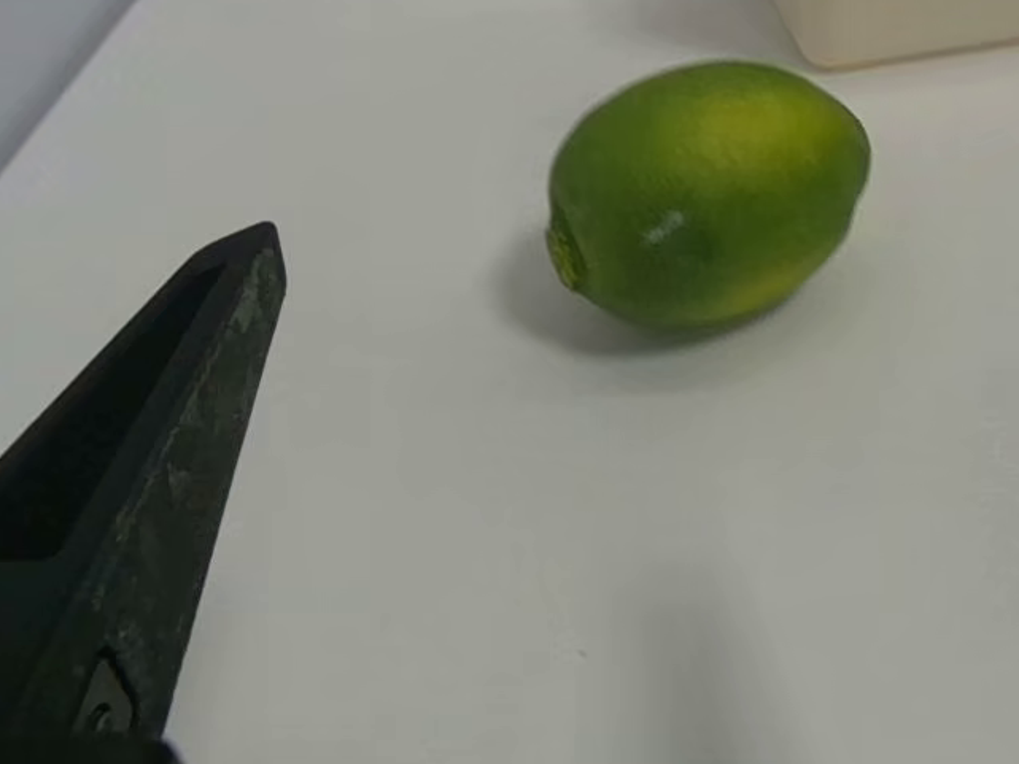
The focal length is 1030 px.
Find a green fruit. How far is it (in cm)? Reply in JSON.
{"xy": [711, 169], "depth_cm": 25.5}
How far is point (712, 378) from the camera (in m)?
0.276
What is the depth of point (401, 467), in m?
0.269
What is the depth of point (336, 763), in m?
0.213
